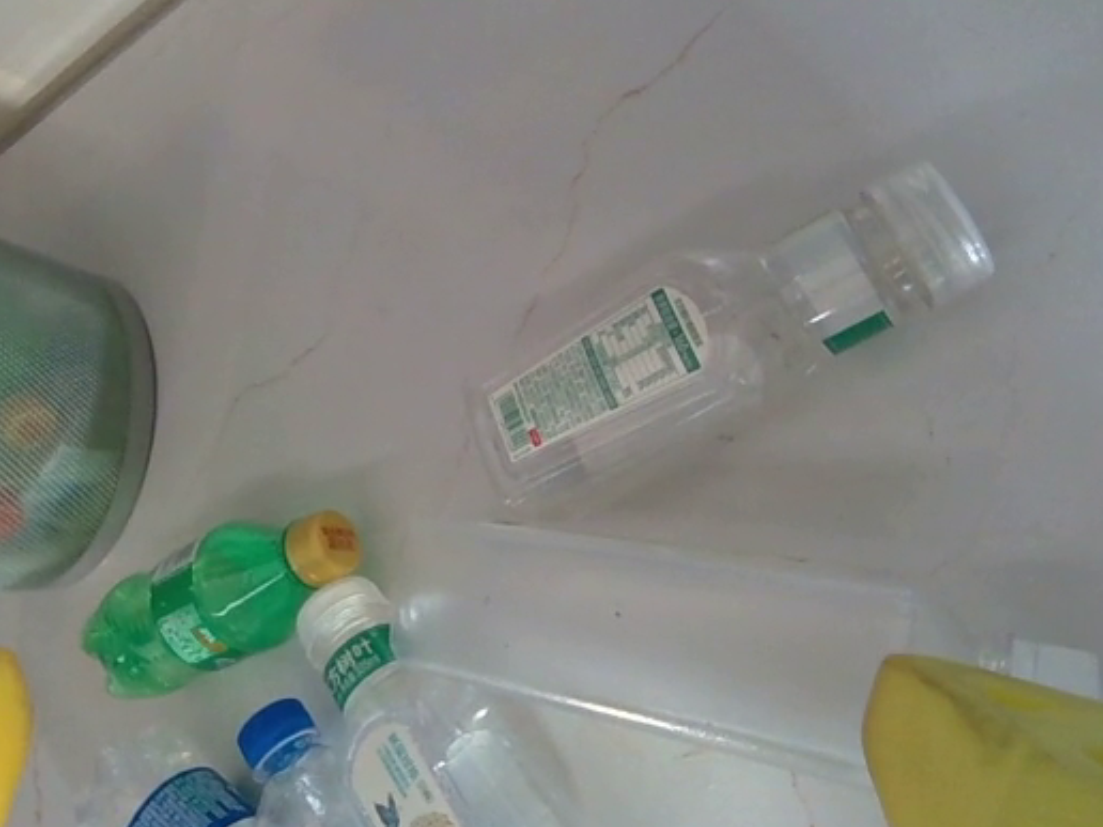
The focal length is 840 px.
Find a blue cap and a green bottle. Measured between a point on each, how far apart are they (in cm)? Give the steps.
Blue cap: at (276, 736), depth ≈ 35.3 cm
Green bottle: at (223, 599), depth ≈ 36.3 cm
Offset in the image plane ≈ 6.1 cm
Depth offset = 36.3 - 35.3 = 1.0 cm
Straight-line distance = sqrt(offset in the image plane^2 + depth offset^2) = sqrt(6.1^2 + 1.0^2) = 6.2 cm
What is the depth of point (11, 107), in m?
0.705
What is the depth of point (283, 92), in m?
0.487
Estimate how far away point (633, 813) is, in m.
0.296
